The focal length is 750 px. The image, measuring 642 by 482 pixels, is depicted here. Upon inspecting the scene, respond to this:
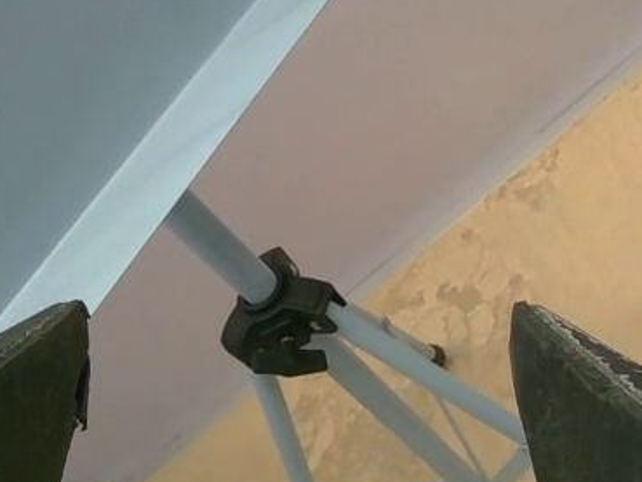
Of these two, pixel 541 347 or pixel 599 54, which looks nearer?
pixel 541 347

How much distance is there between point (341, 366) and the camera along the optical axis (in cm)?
39.2

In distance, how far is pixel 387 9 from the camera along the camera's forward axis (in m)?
0.642

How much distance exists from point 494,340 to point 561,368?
551 mm

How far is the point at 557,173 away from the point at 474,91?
0.372 feet

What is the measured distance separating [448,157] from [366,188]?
92 mm

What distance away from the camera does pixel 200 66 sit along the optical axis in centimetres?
27.1

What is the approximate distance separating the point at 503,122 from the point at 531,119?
1.20 inches

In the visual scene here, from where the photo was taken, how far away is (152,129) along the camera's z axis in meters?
0.259

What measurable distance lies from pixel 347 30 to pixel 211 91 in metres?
0.406

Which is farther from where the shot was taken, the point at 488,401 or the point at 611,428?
the point at 488,401

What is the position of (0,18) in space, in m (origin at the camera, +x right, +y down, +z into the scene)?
(-0.095, -0.066, 0.220)

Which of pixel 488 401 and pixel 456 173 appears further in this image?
pixel 456 173

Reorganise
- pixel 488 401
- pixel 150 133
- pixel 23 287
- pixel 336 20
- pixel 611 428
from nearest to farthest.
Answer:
pixel 611 428 < pixel 23 287 < pixel 150 133 < pixel 488 401 < pixel 336 20

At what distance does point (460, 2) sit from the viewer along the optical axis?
2.181ft

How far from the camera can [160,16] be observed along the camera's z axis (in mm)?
258

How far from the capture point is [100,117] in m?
0.246

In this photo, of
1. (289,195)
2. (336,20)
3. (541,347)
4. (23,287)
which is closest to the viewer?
(541,347)

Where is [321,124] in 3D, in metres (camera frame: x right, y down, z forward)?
(0.000, -0.107, 0.678)

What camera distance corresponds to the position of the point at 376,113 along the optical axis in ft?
2.275

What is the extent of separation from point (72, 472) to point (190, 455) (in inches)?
5.01

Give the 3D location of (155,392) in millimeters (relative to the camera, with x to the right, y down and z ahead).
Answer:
(-166, 151, 766)

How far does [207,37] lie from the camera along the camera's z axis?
0.273m
